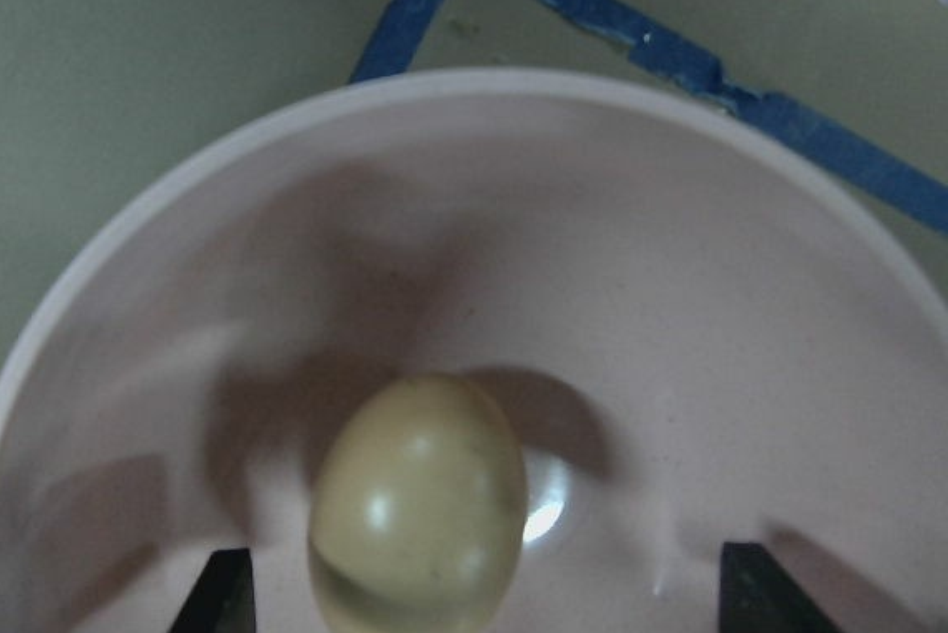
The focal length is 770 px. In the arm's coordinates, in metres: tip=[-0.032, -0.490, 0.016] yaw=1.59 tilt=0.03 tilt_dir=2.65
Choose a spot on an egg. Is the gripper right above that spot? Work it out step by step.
Egg: pixel (419, 512)
Spot straight below the gripper: (480, 568)
Gap right in the image ≈ -0.013 m
Gap up in the image ≈ 0.019 m
Image right, in the arm's axes = (cos(yaw), sin(yaw)) = (cos(1.59), sin(1.59)) = (-0.019, 1.000)
Image up, in the arm's axes = (-sin(yaw), cos(yaw)) = (-1.000, -0.019)
Move = gap right * image right + gap up * image up = -0.013 * (-0.019, 1.000) + 0.019 * (-1.000, -0.019) = (-0.019, -0.013) m
Target = tip + move = (-0.032, -0.490) + (-0.019, -0.013) = (-0.051, -0.503) m
Length of the move = sqrt((-0.019)^2 + (-0.013)^2) = 0.023 m
Lined up (within 0.02 m)? 0.023 >= 0.02, so no
